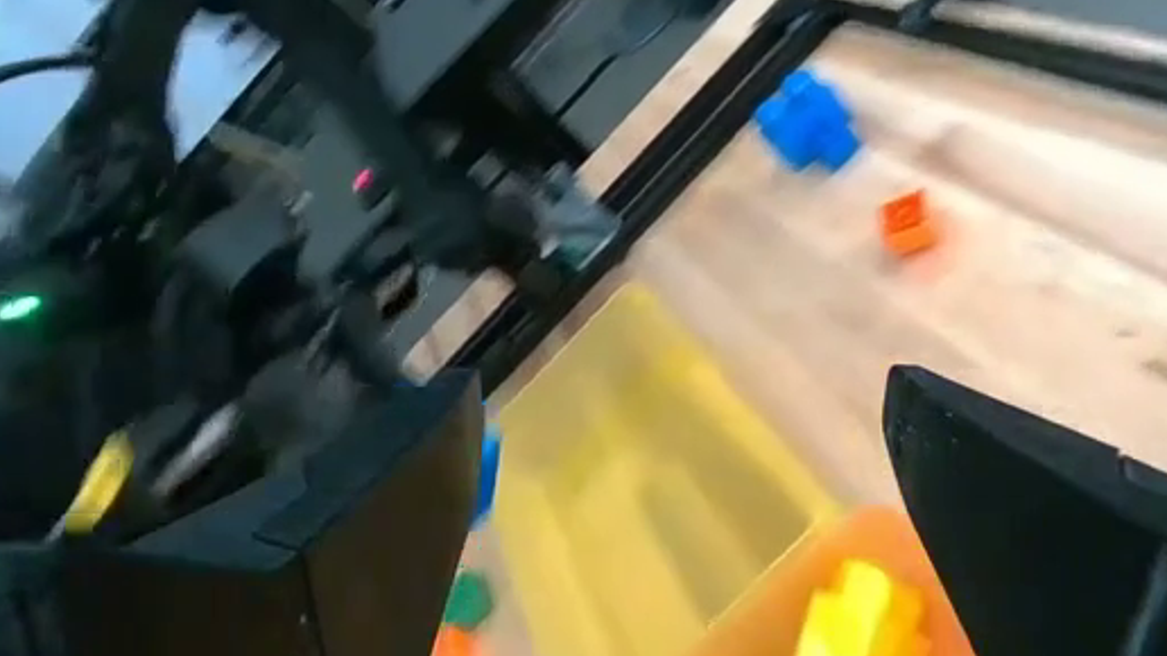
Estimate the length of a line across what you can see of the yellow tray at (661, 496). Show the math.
Real size ≈ 19.4 cm
Edge pixels: (519, 594), (733, 396)
Apparent size = √((733 − 519)² + (594 − 396)²) = 292 px
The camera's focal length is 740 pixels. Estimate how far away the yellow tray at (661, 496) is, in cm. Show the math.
Depth = focal length × real size ÷ apparent size = 740 × 19.4 ÷ 292 = 49.2 cm
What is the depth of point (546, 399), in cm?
58.0
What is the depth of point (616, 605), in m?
0.48
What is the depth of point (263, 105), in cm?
290.3
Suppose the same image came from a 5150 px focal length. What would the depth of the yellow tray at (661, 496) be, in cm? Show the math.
Depth = focal length × real size ÷ apparent size = 5150 × 19.4 ÷ 292 = 342.2 cm
